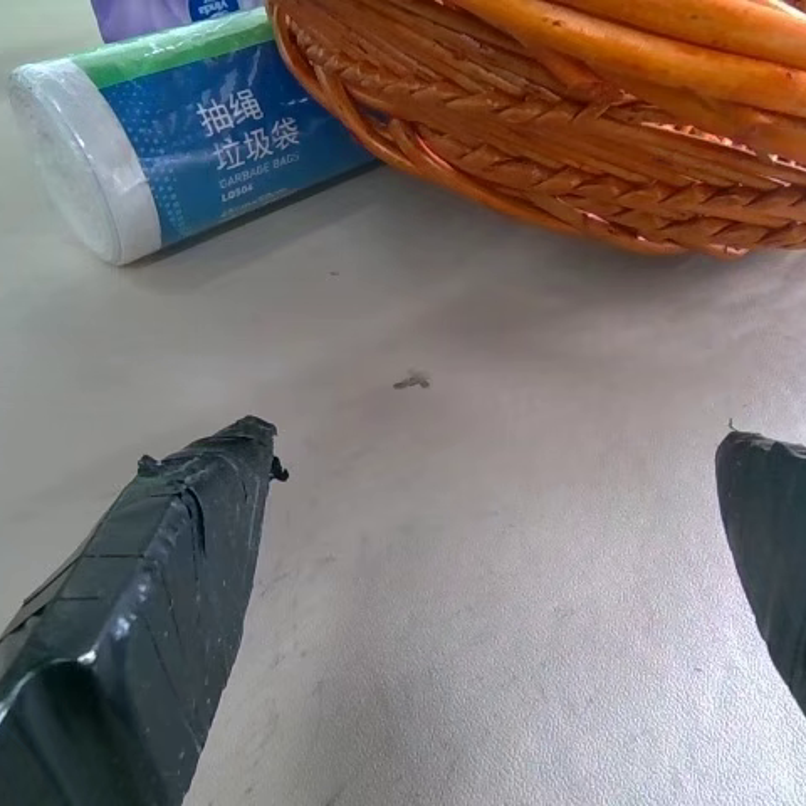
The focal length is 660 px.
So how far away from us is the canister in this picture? 176 millimetres.
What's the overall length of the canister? 79 millimetres.
